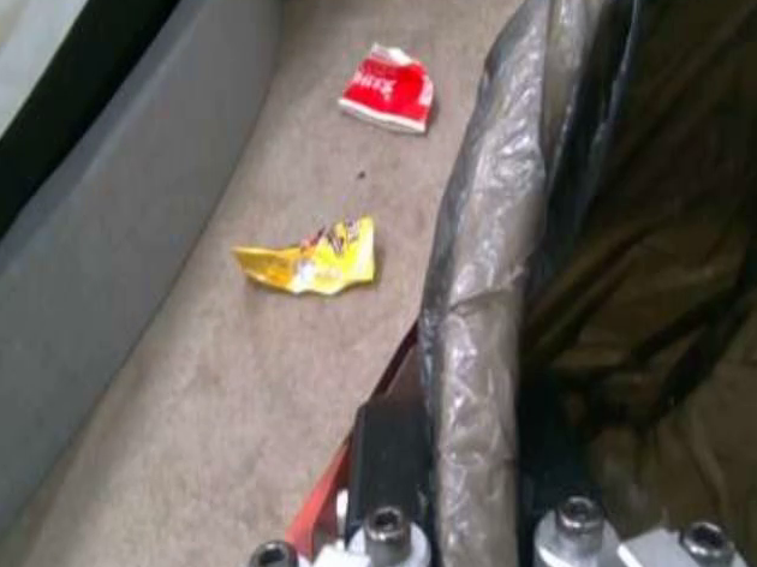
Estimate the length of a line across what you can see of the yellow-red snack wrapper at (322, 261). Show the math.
Real span: about 17.7 cm
Edges: (253, 278), (372, 249)
Apparent span = sqrt((372 - 253)^2 + (278 - 249)^2) = 122 px
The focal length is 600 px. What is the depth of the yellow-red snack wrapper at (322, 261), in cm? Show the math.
Depth = focal length * real span / apparent span = 600 * 17.7 / 122 = 87.0 cm
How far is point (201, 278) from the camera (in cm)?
90.5
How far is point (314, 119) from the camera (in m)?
1.064
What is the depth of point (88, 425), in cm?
79.1
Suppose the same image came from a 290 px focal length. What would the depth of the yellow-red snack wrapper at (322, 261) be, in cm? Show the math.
Depth = focal length * real span / apparent span = 290 * 17.7 / 122 = 42.1 cm
